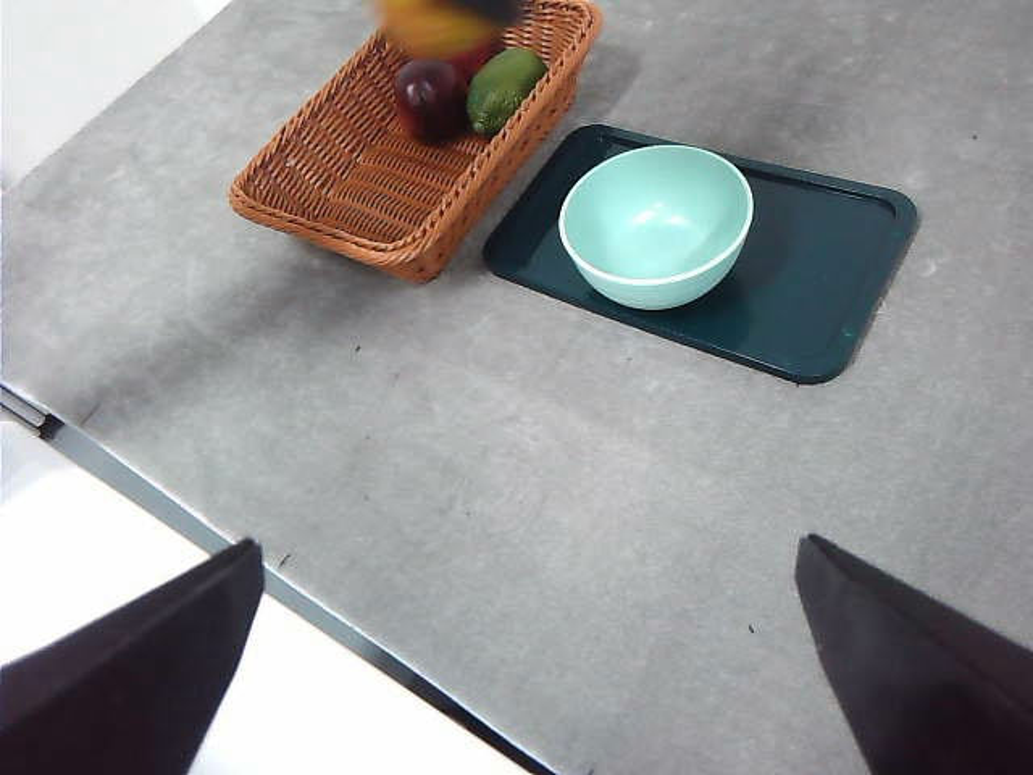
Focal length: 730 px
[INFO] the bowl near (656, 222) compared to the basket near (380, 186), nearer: The bowl.
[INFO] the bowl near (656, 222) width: 121 mm.
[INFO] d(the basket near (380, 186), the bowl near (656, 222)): 236 mm.
